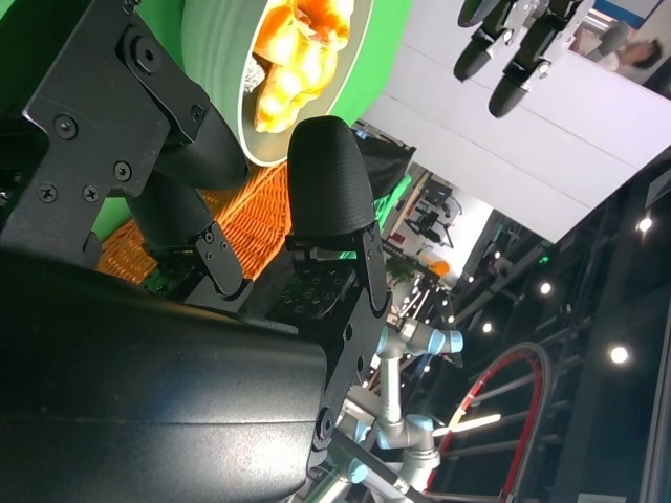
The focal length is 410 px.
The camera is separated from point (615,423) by 110.9 in.
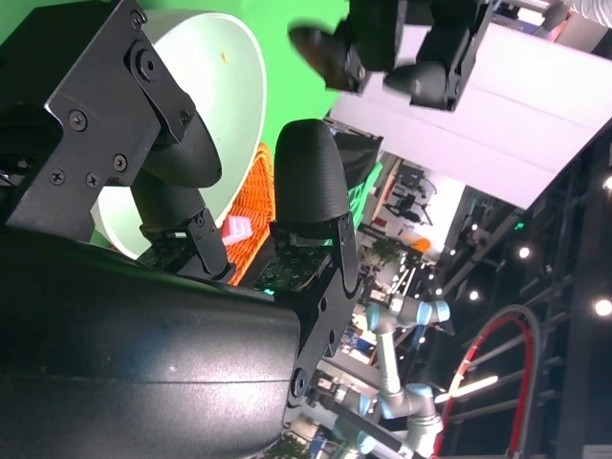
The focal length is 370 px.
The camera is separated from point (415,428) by 60.6 in.
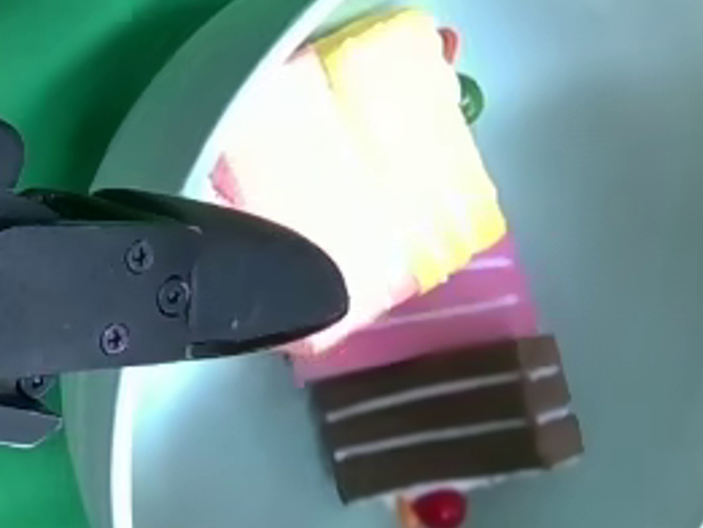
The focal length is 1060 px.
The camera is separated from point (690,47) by 10.7 in.
